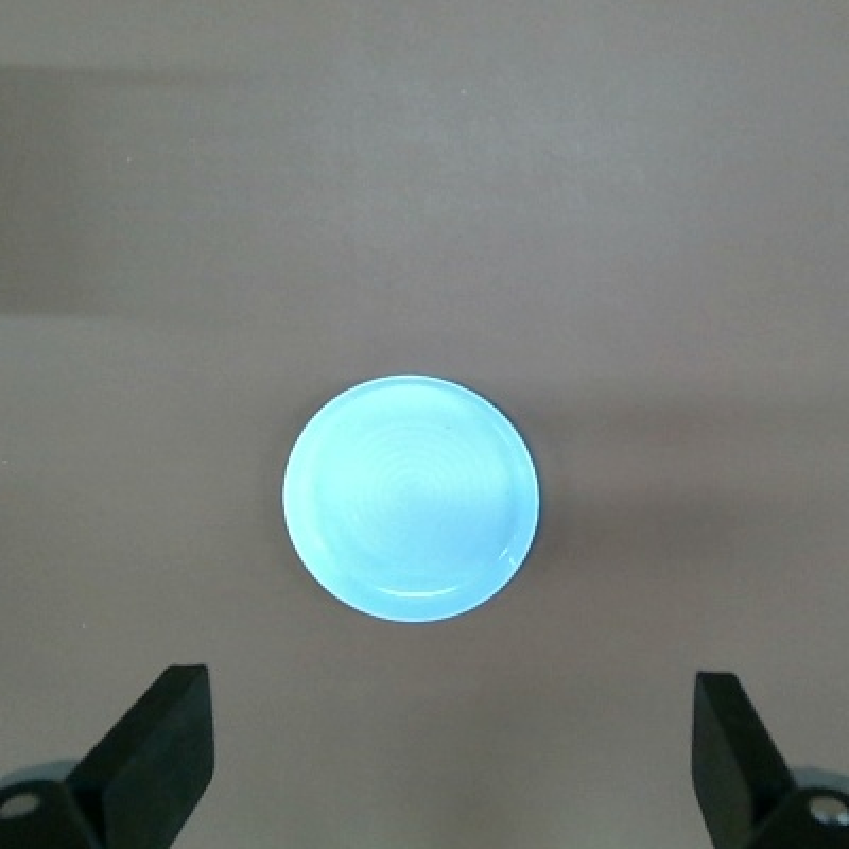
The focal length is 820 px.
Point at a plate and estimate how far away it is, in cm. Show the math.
Location: (408, 476)
Opposite edges: (283, 498), (538, 498)
Size in pixels = 538 − 283 = 255 px
Real size ≈ 18.8 cm
Distance from the camera = focal length × real size ÷ size in pixels = 820 × 18.8 ÷ 255 = 60.5 cm
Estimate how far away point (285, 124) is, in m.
0.574
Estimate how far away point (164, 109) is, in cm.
57.3
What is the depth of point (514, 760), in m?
0.648
